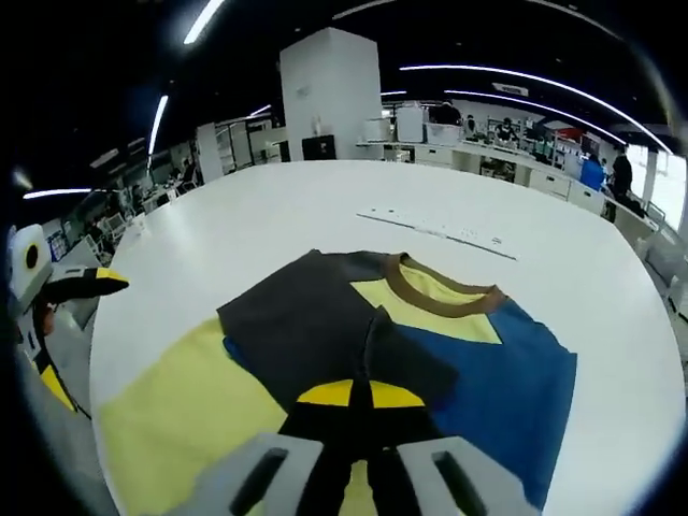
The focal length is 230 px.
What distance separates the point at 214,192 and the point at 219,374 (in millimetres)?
1056

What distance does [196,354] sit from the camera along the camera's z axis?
17.7 cm

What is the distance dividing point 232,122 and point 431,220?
253.11 inches

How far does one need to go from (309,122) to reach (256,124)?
366.9 cm

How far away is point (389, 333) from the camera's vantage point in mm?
185

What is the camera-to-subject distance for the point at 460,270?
25.8 cm

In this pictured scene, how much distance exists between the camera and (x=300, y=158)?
2.674 m

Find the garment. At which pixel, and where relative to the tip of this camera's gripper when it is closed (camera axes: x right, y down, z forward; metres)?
(323,323), offset (-0.041, -0.012, 0.075)

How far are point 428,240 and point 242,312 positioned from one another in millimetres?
265

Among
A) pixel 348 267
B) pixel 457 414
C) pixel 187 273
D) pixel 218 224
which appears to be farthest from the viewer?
pixel 218 224

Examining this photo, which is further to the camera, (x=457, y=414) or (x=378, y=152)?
(x=378, y=152)

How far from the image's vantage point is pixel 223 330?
200mm

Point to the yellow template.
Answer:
(172, 419)

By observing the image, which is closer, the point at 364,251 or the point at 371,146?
the point at 364,251

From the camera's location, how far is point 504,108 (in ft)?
12.155

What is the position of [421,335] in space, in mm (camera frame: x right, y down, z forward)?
(56, 51, 182)

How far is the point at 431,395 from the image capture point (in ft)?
0.446

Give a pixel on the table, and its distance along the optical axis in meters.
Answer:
(269,215), 0.471 meters

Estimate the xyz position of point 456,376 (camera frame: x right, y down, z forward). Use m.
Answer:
(0.075, 0.075, 0.145)

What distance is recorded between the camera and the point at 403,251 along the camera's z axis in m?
0.302
